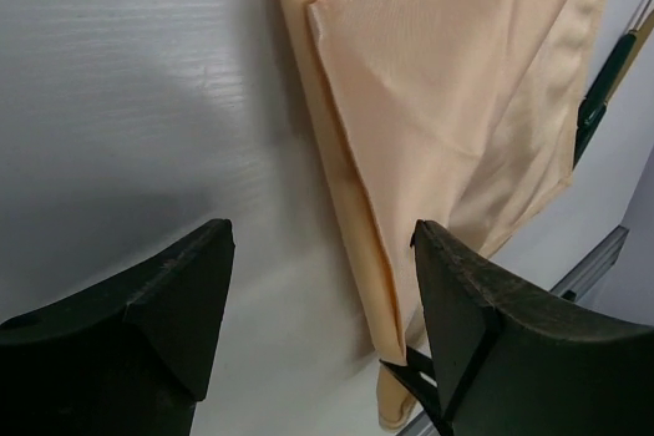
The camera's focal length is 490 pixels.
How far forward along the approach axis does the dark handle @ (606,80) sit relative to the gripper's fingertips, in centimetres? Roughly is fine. 21 cm
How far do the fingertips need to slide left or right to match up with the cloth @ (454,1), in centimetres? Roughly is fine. 5 cm right
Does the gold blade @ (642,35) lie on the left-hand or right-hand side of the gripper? Right
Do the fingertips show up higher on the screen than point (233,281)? Yes
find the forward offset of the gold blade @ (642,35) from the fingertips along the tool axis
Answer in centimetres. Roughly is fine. 26 cm
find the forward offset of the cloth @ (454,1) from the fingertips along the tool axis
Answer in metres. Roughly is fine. 0.10 m
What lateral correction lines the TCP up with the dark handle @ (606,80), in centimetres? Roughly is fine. 21 cm right
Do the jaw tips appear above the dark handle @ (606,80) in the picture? No
